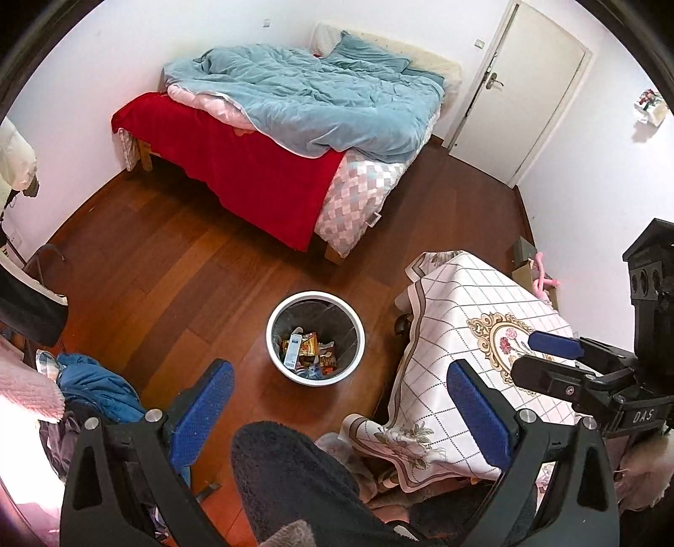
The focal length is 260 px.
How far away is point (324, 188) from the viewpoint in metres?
0.796

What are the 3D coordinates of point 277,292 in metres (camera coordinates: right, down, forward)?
(-0.241, 0.026, 0.995)

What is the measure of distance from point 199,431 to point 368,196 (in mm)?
775

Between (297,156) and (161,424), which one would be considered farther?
(297,156)

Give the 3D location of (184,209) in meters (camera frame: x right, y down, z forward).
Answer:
(-0.786, -0.390, 1.110)

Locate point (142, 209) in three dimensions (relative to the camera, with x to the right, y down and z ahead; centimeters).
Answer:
(-105.6, -40.8, 104.8)

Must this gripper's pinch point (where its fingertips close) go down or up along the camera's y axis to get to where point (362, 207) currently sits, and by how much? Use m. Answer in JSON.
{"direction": "up", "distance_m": 0.280}

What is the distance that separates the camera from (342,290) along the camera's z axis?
1.069 m

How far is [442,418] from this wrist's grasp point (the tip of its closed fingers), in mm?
417

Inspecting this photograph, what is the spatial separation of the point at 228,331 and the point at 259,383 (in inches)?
8.59

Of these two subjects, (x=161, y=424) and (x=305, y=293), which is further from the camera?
(x=305, y=293)

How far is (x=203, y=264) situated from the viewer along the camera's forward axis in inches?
38.56

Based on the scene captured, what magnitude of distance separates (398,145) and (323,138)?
256 millimetres

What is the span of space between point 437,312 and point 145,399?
980 mm

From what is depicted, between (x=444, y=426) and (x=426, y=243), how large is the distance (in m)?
1.108

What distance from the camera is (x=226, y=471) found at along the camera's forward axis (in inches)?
23.95

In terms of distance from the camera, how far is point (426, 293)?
75.0cm

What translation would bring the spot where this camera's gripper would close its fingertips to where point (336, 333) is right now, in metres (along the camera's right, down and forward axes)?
(-0.006, 0.112, 0.649)

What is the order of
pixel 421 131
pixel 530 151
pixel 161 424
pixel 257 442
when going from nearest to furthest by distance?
pixel 161 424 → pixel 257 442 → pixel 421 131 → pixel 530 151

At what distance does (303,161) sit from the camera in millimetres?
751

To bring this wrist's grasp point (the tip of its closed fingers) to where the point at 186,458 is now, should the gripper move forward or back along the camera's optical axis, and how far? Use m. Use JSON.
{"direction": "back", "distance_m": 0.069}

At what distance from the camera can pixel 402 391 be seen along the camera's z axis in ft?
1.868

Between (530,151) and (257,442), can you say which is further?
(530,151)

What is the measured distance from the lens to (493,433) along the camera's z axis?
68 mm

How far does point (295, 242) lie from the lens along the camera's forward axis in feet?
3.269

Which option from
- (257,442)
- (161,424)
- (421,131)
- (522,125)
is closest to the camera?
(161,424)

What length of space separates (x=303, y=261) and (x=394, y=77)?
1.782 meters
